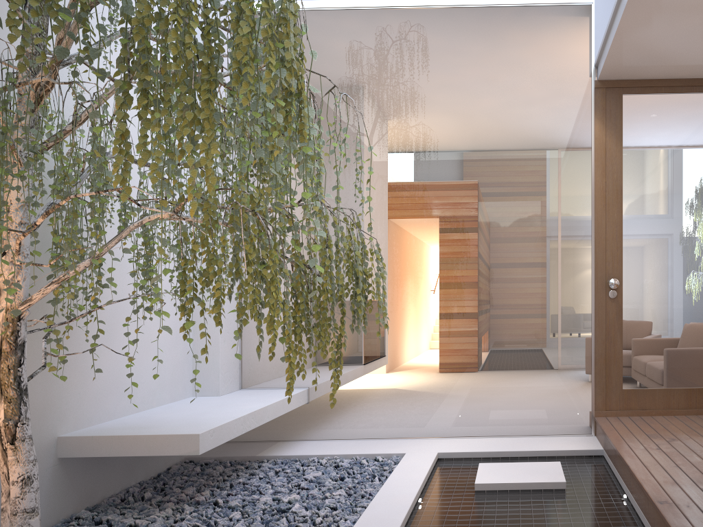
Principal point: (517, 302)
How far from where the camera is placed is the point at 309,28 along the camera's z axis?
4229 millimetres

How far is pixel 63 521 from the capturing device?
2795 millimetres

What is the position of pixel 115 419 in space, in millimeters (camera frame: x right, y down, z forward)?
(-2175, 643, 3170)

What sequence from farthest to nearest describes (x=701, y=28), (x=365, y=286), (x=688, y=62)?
(x=688, y=62), (x=701, y=28), (x=365, y=286)

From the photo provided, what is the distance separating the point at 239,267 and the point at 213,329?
2426 mm

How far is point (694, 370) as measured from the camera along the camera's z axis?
4.23 m

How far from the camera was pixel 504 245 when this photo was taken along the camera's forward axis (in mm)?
4225

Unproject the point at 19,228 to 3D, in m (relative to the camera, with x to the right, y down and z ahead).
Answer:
(-1.63, -0.24, 1.90)

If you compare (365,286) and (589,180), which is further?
(589,180)

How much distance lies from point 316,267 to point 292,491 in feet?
6.46

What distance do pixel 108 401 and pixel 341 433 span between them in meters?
1.51

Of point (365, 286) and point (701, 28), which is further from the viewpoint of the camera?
point (701, 28)

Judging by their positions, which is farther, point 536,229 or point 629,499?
point 536,229

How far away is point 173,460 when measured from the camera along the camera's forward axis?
3.72 meters

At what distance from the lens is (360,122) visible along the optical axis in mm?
4227

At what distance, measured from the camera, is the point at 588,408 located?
4.22 meters

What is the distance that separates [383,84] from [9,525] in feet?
11.0

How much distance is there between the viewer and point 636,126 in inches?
167

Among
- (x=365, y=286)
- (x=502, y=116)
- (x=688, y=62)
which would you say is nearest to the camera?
(x=365, y=286)

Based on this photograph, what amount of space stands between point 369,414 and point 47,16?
294 cm

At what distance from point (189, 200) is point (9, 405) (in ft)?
3.73

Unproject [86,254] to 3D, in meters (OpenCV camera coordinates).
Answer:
(-2.08, -0.23, 2.80)

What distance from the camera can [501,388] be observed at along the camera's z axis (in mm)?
4225
